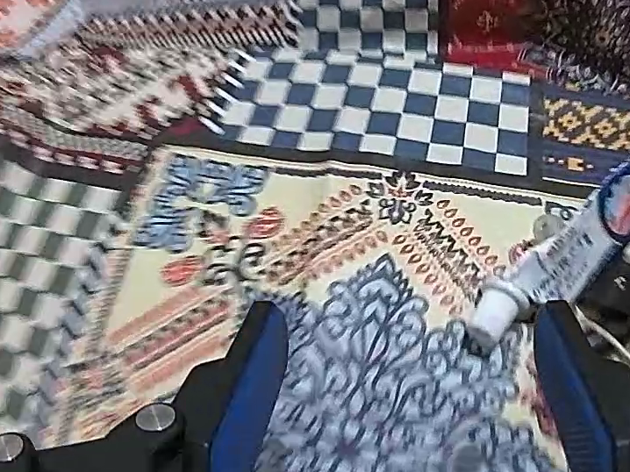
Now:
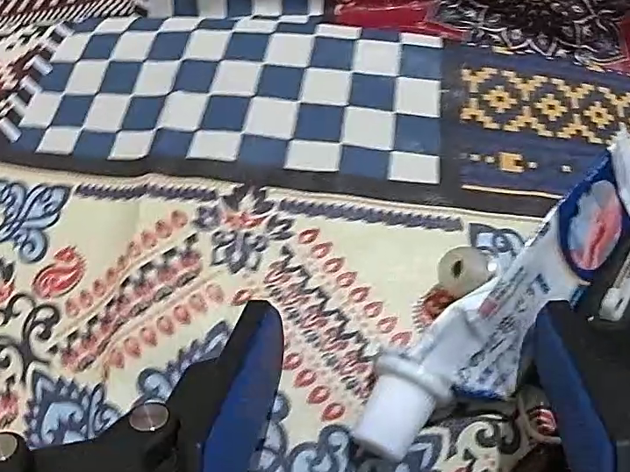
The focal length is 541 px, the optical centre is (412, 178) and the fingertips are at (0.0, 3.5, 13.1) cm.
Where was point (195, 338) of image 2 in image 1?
[368, 262]
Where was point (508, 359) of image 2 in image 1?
[564, 285]
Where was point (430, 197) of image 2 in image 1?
[521, 184]
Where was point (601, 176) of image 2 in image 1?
[628, 172]
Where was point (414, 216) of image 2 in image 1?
[510, 195]
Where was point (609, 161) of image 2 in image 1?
out of view
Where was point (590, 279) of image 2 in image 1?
[620, 240]
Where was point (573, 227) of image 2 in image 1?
[608, 204]
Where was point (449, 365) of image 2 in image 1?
[528, 286]
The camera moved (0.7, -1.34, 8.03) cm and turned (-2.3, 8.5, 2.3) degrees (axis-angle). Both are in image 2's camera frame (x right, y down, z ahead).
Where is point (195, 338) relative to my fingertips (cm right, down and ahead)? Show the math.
Match in image 1: (368, 262)
Lens distortion: too large to triangulate
Estimated depth ≈ 12.0 cm
Right of the camera ≈ -5.3 cm
Down from the camera ≈ 3.9 cm
Offset = (right, down, depth) - fingertips = (-5.3, 3.9, 12.0) - (0.0, 3.5, 13.1) = (-5.3, 0.4, -1.1) cm
Between the fingers? no
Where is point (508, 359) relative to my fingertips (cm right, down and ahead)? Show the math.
Match in image 1: (564, 285)
Lens distortion: small
Corrected for the turn = (564, 285) rotated by (2.3, -8.5, -2.3) degrees = (483, 255)
Parallax in y = 255 - 359 = -104 px
Pixels from centre = 255 - 178 = 77 px
Depth = (focal length × move down - pixels from centre × move ahead) / parallax = (541 × (-1.34) - 77 × 8.03) / (-104) = (-724.94 - 618.31) / (-104) = -1343.25 / (-104) = 12.9 cm
Right of the camera ≈ 2.4 cm
Down from the camera ≈ 4.6 cm
Offset = (right, down, depth) - fingertips = (2.4, 4.6, 12.9) - (0.0, 3.5, 13.1) = (2.4, 1.1, -0.2) cm
Between the fingers? maybe
